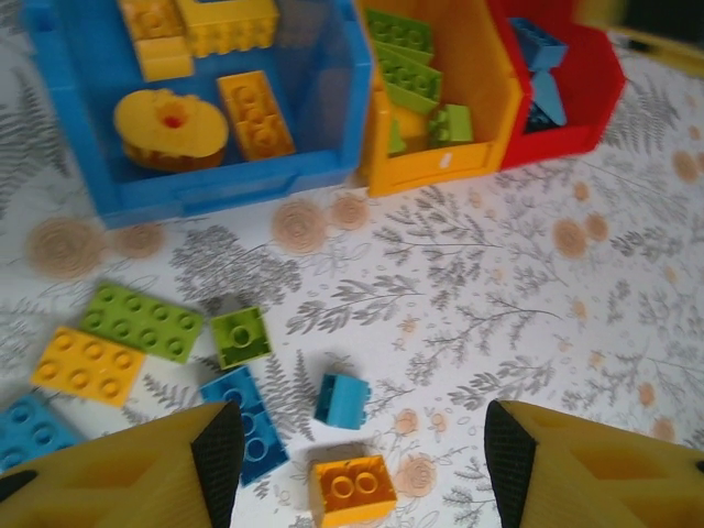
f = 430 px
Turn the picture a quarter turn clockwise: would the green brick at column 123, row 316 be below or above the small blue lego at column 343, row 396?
Above

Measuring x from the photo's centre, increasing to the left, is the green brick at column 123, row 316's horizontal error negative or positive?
Positive

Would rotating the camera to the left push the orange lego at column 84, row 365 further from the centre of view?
No

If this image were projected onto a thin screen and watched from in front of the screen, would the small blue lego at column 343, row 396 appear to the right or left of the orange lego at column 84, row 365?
Right

